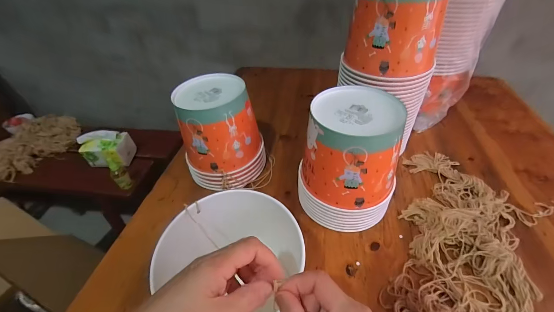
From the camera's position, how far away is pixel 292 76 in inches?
33.48

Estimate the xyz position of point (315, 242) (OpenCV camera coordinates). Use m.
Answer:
(0.064, 0.144, 0.420)

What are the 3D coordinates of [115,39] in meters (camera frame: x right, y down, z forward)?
(-0.612, -0.442, 0.957)

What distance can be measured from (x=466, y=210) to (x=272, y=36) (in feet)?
2.514

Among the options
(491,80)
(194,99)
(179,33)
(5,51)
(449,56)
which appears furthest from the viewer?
(5,51)

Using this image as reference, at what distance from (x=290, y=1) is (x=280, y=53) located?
0.533 ft

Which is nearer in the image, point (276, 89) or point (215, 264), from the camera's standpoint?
point (215, 264)

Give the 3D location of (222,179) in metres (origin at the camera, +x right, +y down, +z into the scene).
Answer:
(-0.103, 0.044, 0.482)

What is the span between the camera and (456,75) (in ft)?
1.692

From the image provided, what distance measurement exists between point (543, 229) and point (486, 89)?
0.475 meters

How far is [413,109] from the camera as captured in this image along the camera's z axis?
1.613 feet

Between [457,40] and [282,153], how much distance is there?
0.406 m

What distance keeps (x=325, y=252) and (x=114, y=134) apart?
0.814 metres

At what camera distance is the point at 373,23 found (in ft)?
1.267

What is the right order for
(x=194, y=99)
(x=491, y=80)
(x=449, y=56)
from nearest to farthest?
(x=194, y=99), (x=449, y=56), (x=491, y=80)

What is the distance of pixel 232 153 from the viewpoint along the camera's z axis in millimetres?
461

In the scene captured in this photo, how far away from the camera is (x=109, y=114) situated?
3.524ft

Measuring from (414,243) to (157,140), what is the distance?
933mm

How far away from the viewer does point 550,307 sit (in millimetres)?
330

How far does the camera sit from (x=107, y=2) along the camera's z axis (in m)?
0.884

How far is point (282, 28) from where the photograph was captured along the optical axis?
34.09 inches

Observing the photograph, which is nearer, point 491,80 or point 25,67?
point 491,80

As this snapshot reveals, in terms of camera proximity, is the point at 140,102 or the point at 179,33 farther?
the point at 140,102
